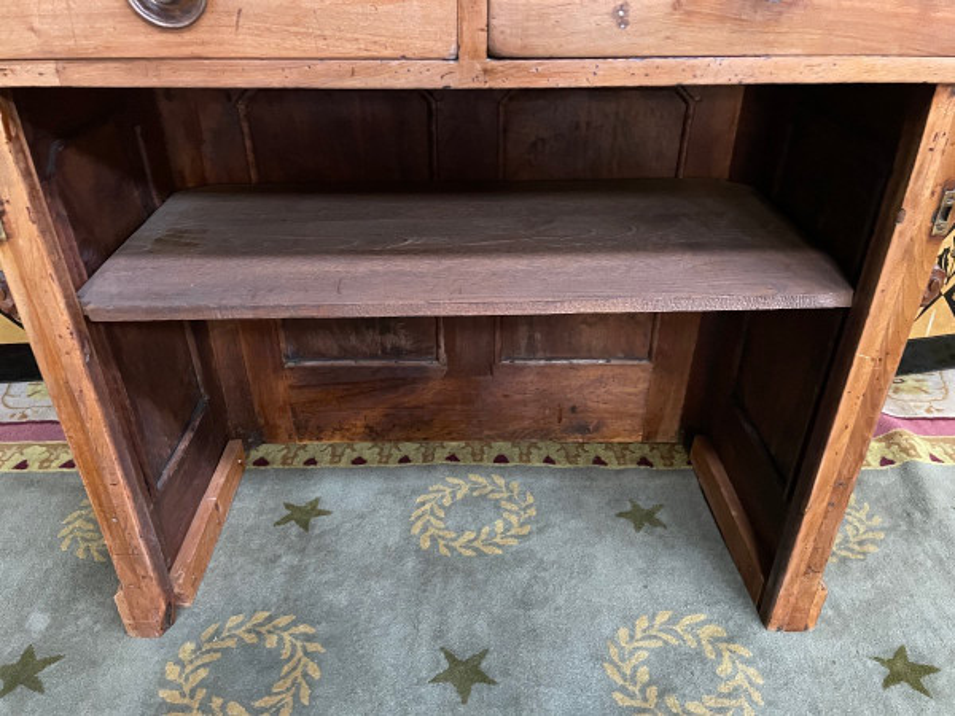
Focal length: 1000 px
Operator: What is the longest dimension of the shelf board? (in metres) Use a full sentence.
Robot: The overall length of the shelf board works out to 0.605 m.
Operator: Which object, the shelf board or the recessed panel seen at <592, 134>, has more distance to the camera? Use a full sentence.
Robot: Looking at the shelf board and the recessed panel seen at <592, 134>, the one further back is the recessed panel.
